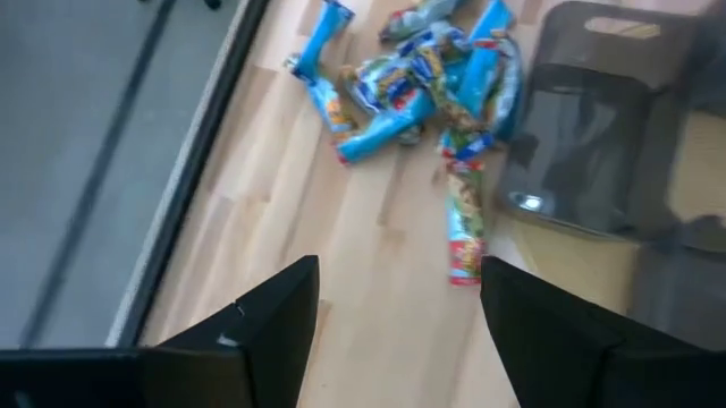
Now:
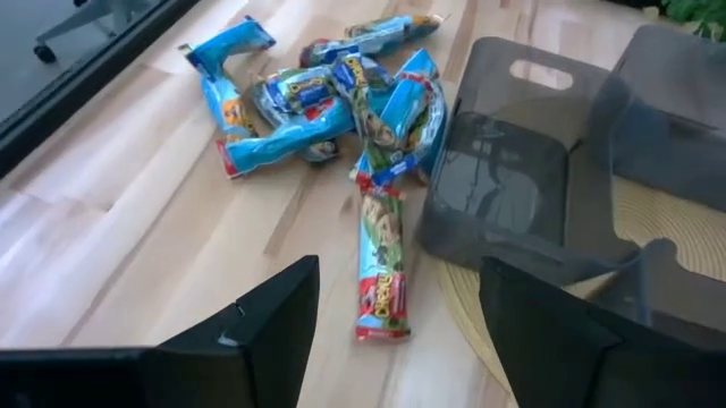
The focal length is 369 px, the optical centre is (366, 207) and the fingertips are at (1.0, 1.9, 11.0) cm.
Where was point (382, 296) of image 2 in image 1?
[468, 256]
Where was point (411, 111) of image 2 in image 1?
[486, 83]
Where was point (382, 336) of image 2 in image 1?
[469, 282]
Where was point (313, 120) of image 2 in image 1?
[401, 111]
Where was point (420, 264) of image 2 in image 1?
[497, 224]
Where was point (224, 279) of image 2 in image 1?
[353, 245]
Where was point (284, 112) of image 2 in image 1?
[375, 106]
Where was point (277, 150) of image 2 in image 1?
[375, 143]
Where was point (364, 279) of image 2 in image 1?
[454, 241]
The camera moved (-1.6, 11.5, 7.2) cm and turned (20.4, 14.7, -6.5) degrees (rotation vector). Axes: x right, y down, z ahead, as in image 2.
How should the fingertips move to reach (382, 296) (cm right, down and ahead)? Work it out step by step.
Same point in image 1: (468, 256)
Lens distortion: small
Without the rotation = (468, 256) rotated by (-20.4, -14.7, 6.5) degrees = (362, 406)
Shift in y = 406 - 296 = 110 px
Pixels from centre = 406 - 207 = 199 px
Depth = (focal length * move down - pixels from centre * move ahead) / shift = (369 * 11.5 - 199 * 7.2) / 110 = (4243.5 - 1432.8) / 110 = 2810.7 / 110 = 25.6 cm
Right of the camera = (x - centre x) * depth / focal length = (382 - 366) * 25.6 / 369 = 1.1 cm
Down from the camera = (y - centre y) * depth / focal length = (296 - 207) * 25.6 / 369 = 6.2 cm
From the fingertips = (right, down, depth) - fingertips = (1.1, 6.2, 25.6) - (1.0, 1.9, 11.0) = (0.1, 4.3, 14.6) cm
Between the fingers? no
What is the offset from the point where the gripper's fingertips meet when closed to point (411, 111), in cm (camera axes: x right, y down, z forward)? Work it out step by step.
Same point in image 1: (486, 83)
Lens distortion: small
Without the rotation = (486, 83) rotated by (-20.4, -14.7, 6.5) degrees = (388, 229)
Shift in y = 229 - 111 = 118 px
Pixels from centre = 229 - 207 = 22 px
Depth = (focal length * move down - pixels from centre * move ahead) / shift = (369 * 11.5 - 22 * 7.2) / 118 = (4243.5 - 158.4) / 118 = 4085.1 / 118 = 34.6 cm
Right of the camera = (x - centre x) * depth / focal length = (411 - 366) * 34.6 / 369 = 4.2 cm
Down from the camera = (y - centre y) * depth / focal length = (111 - 207) * 34.6 / 369 = -9.0 cm
From the fingertips = (right, down, depth) - fingertips = (4.2, -9.0, 34.6) - (1.0, 1.9, 11.0) = (3.2, -10.9, 23.6) cm
Between the fingers? no
